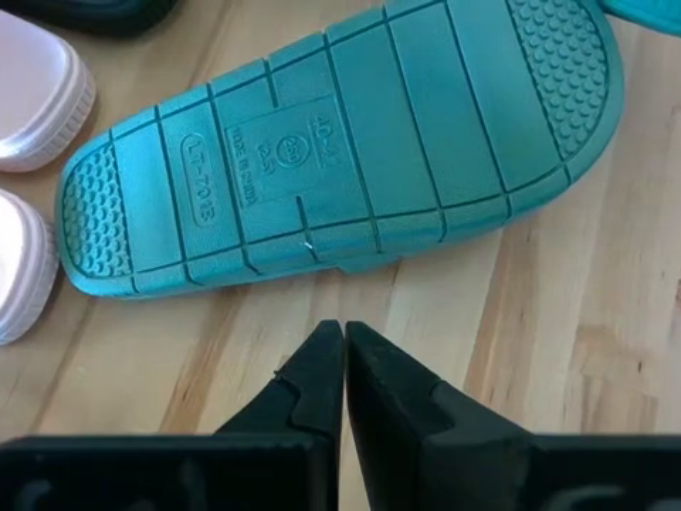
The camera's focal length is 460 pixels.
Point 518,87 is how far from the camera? about 0.179 meters
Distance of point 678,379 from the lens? about 0.230 meters
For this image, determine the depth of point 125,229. about 0.173 meters
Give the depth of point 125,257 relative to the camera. about 0.171 meters
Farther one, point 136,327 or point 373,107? point 136,327
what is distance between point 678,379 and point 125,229 about 0.260 meters
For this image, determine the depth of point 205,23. about 0.247 meters
